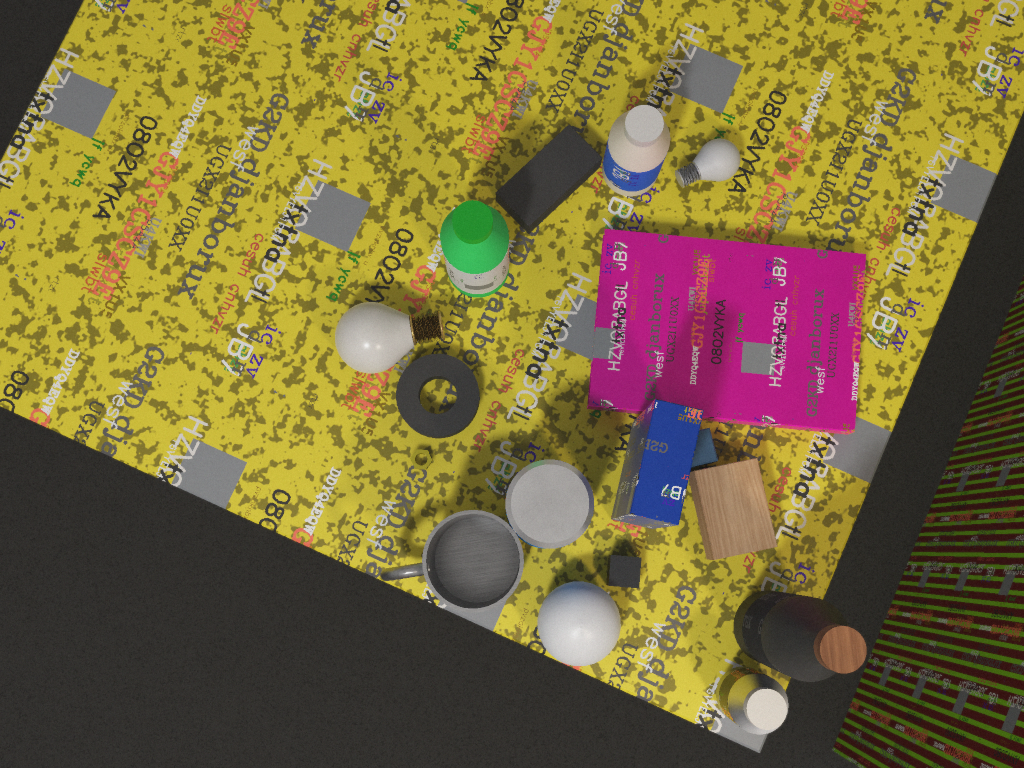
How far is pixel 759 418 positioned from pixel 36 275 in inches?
24.61

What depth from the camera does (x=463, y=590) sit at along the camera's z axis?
3.379 feet

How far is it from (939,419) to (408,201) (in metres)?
1.186

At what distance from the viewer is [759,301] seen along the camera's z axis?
104.3cm

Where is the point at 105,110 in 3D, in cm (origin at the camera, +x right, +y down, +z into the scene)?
(-35.5, -23.9, 108.8)

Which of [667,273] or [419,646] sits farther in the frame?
[419,646]

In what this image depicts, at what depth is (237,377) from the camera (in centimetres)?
105.7

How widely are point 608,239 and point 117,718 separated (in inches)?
49.62

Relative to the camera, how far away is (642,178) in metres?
1.027

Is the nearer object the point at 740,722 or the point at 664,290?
the point at 740,722

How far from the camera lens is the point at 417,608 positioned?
6.306ft

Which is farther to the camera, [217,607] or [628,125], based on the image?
[217,607]

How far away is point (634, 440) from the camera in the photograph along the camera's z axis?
98.6cm

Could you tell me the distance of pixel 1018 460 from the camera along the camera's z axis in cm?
166.2

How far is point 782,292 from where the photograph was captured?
3.425ft

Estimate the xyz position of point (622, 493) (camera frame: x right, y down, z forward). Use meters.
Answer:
(0.087, 0.086, 0.981)

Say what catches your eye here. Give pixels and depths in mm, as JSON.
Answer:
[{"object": "ball", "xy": [579, 623], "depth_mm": 965}, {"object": "block", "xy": [732, 509], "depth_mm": 1003}]

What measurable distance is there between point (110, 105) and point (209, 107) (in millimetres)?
86
